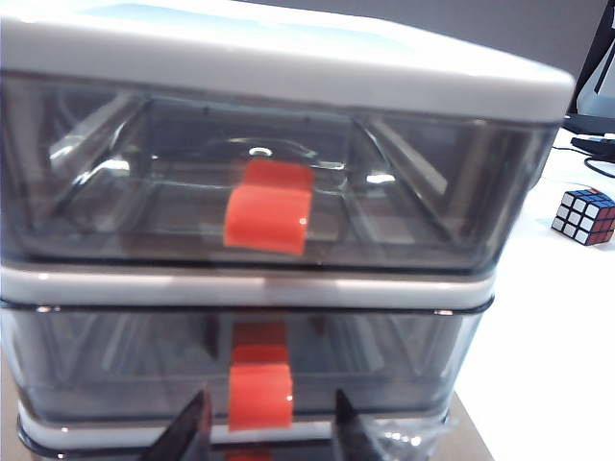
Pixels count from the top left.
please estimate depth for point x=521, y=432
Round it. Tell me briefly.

In this image, the depth of point x=521, y=432 is roughly 32 cm.

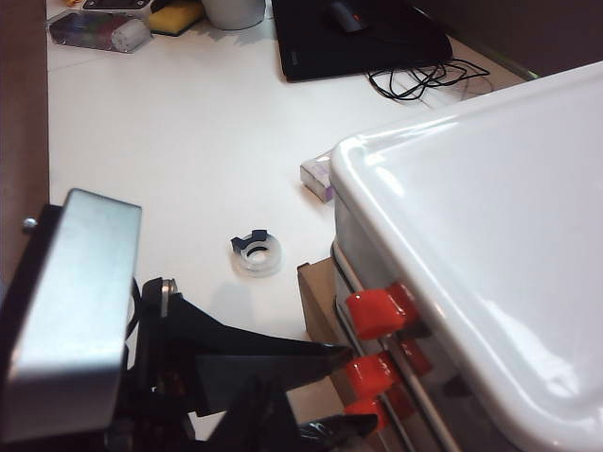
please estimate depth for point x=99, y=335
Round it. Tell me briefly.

In this image, the depth of point x=99, y=335 is roughly 11 cm.

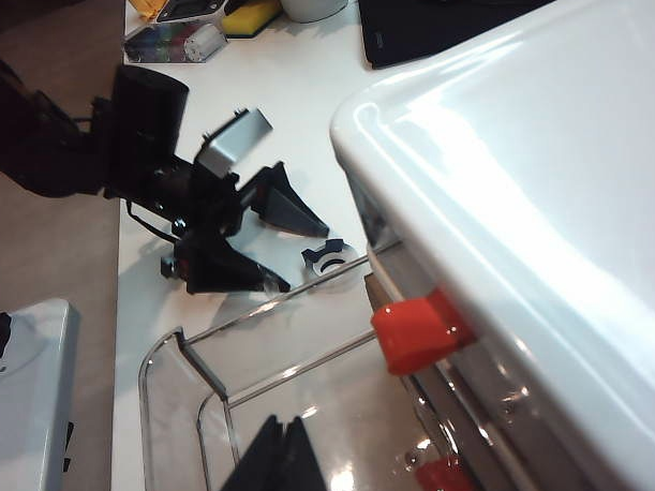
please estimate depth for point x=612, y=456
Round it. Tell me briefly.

In this image, the depth of point x=612, y=456 is roughly 7 cm.

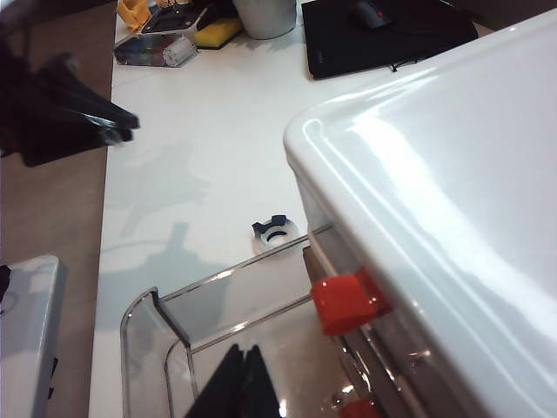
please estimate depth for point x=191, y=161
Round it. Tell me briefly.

In this image, the depth of point x=191, y=161 is roughly 59 cm.

